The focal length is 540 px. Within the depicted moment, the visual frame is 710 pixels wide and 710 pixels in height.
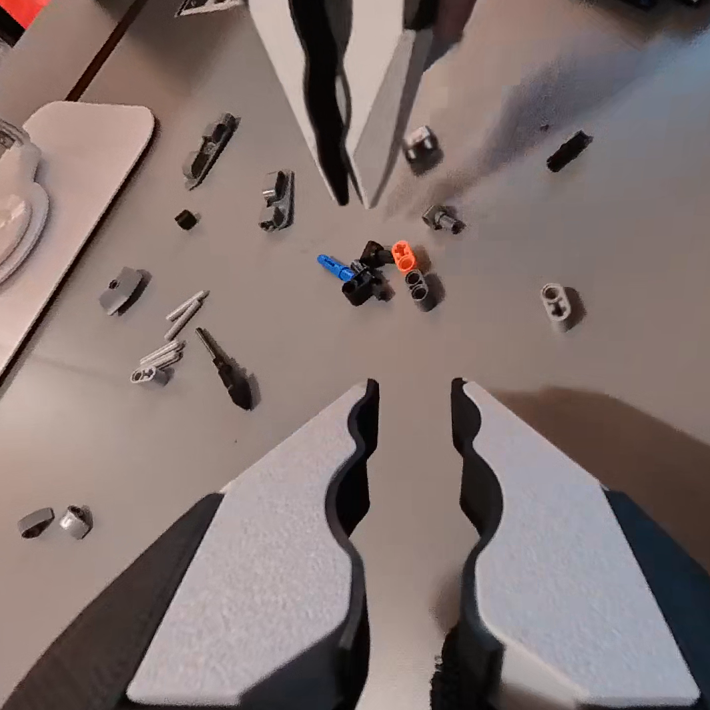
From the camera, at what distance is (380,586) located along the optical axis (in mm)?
167

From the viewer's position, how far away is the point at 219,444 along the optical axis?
0.232 metres

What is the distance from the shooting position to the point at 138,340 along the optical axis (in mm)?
293

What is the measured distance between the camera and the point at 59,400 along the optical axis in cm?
30.3

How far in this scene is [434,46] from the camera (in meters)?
0.202

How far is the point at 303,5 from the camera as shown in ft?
0.644

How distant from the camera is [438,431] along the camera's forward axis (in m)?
0.183

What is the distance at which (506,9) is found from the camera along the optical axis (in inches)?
10.59
